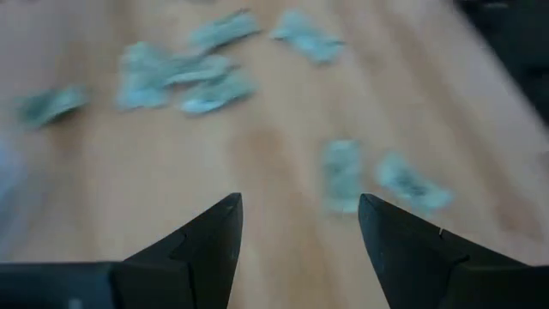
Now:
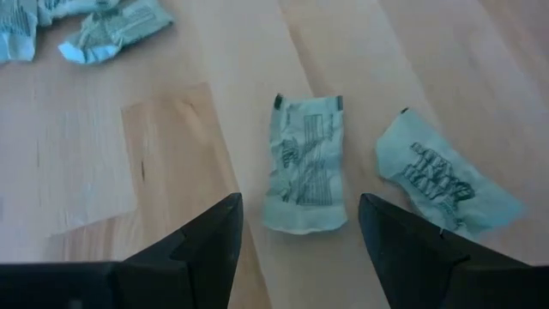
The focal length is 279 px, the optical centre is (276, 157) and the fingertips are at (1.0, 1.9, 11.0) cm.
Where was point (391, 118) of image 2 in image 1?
[382, 154]
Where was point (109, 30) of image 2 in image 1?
[217, 92]
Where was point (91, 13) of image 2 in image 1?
[206, 80]
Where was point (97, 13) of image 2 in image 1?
[208, 81]
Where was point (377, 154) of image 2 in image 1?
[377, 173]
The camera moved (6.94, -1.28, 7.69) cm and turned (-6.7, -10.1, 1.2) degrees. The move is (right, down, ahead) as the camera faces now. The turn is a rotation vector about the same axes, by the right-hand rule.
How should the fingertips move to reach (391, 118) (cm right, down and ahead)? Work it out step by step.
Same point in image 1: (382, 154)
Lens distortion: small
Without the rotation = (382, 154) rotated by (6.7, 10.1, -1.2) degrees = (444, 116)
Shift in x = 444 - 391 = 53 px
Pixels from centre = 444 - 276 = 168 px
Depth = (focal length * move right - pixels from centre * move ahead) / shift = (279 * 6.94 - 168 * 7.69) / 53 = (1936.26 - 1291.92) / 53 = 644.34 / 53 = 12.2 cm
Right of the camera = (x - centre x) * depth / focal length = (391 - 276) * 12.2 / 279 = 5.0 cm
Down from the camera = (y - centre y) * depth / focal length = (118 - 157) * 12.2 / 279 = -1.7 cm
From the fingertips = (right, down, depth) - fingertips = (5.0, -1.7, 12.2) - (1.0, 1.9, 11.0) = (4.0, -3.6, 1.2) cm
If I closed now, would that point be between the fingertips? no
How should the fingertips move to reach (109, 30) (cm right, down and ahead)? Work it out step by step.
Same point in image 1: (217, 92)
Lens distortion: small
Without the rotation = (217, 92) rotated by (6.7, 10.1, -1.2) degrees = (264, 59)
Shift in x = 264 - 109 = 155 px
Pixels from centre = 264 - 276 = -12 px
Depth = (focal length * move right - pixels from centre * move ahead) / shift = (279 * 6.94 - (-12) * 7.69) / 155 = (1936.26 - (-92.28)) / 155 = 2028.54 / 155 = 13.1 cm
Right of the camera: about -8.0 cm
Down from the camera: about -6.0 cm
From the fingertips = (right, down, depth) - fingertips = (-8.0, -6.0, 13.1) - (1.0, 1.9, 11.0) = (-9.0, -7.9, 2.1) cm
If I closed now, would that point be between the fingertips? no
